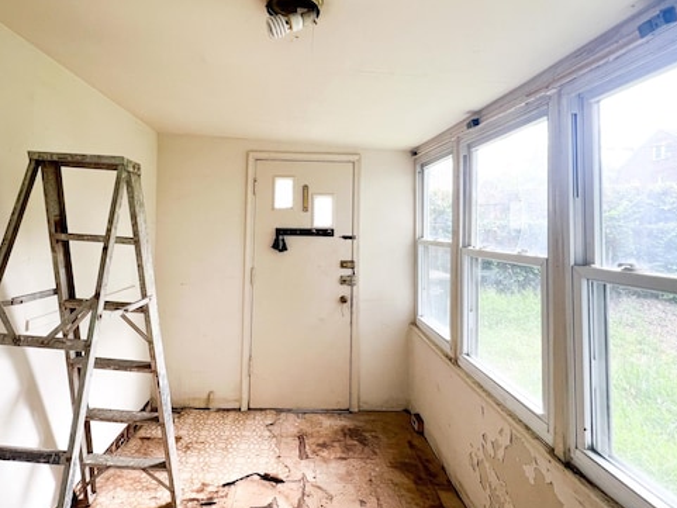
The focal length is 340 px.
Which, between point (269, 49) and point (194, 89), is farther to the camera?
point (194, 89)

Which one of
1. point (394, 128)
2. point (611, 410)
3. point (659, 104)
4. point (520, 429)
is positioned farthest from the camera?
point (394, 128)

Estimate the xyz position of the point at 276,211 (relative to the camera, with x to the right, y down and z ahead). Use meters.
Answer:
(-0.52, -0.36, 2.68)

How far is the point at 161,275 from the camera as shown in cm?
254

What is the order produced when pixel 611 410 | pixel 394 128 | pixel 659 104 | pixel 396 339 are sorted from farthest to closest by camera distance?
1. pixel 396 339
2. pixel 394 128
3. pixel 611 410
4. pixel 659 104

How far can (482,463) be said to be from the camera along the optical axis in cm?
186

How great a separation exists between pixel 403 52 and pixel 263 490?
90.0 inches

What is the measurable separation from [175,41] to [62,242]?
3.14ft

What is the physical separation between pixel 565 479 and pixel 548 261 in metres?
0.76

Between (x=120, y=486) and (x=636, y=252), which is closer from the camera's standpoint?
(x=636, y=252)

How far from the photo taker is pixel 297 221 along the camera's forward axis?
2721 mm

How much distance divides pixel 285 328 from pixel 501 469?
161 cm

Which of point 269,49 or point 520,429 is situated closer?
point 269,49

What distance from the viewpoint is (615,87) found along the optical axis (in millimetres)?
1198

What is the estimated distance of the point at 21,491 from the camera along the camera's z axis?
1.37 meters

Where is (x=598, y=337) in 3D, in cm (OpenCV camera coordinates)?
(89, 27, 132)

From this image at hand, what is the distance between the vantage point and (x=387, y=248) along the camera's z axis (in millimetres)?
2887

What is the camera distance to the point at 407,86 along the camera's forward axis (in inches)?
63.4

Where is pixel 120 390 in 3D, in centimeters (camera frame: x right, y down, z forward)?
(-143, 87, 215)

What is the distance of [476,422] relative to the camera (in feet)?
6.31

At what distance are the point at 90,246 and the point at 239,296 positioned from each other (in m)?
1.20

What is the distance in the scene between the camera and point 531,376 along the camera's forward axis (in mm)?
1671

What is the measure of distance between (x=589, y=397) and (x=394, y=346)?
5.47 ft
